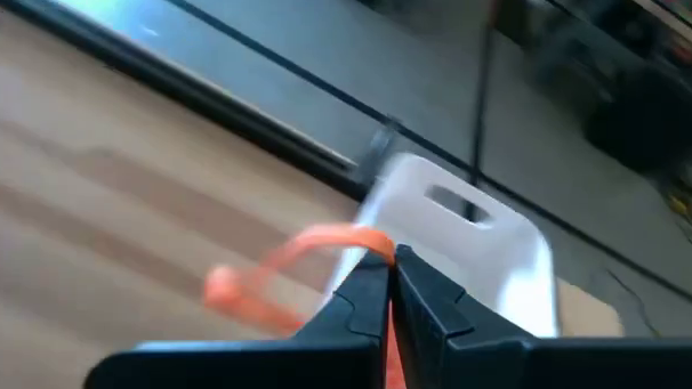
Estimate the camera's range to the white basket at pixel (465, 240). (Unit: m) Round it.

Looks like 0.31 m.

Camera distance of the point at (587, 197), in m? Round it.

The camera is 2.30 m from the point at (587, 197).

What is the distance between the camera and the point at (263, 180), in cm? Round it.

Roughly 31 cm from the viewpoint.

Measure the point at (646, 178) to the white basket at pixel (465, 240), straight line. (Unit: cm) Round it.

It's about 341 cm.

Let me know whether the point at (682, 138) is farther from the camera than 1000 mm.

yep

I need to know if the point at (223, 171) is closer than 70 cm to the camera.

yep

